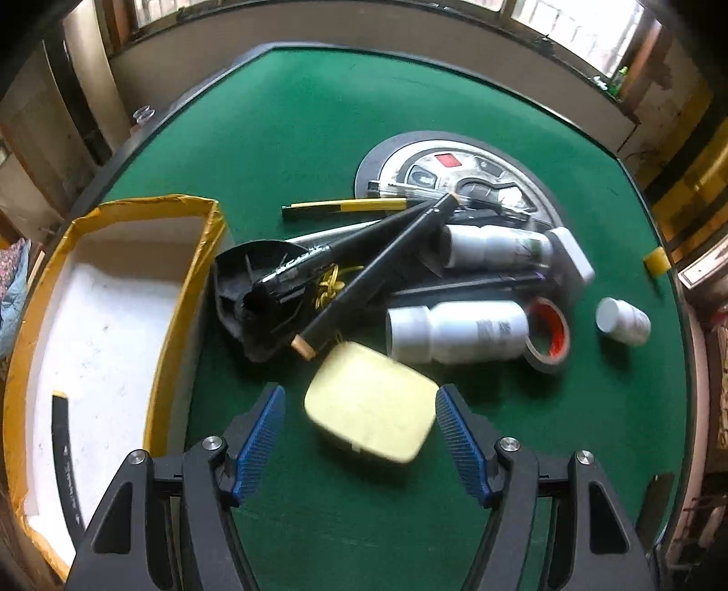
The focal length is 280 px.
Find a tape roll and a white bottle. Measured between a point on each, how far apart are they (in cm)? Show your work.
Tape roll: pixel (549, 362), depth ≈ 15.6 cm
White bottle: pixel (451, 333), depth ≈ 14.0 cm
Gap across the image ≈ 8.5 cm
Depth gap = 15.6 - 14.0 = 1.6 cm
Straight-line distance = √(gap across the image² + depth gap²) = √(8.5² + 1.6²) = 8.6 cm
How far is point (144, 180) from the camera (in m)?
0.205
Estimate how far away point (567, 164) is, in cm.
30.7
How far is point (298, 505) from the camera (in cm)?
12.6
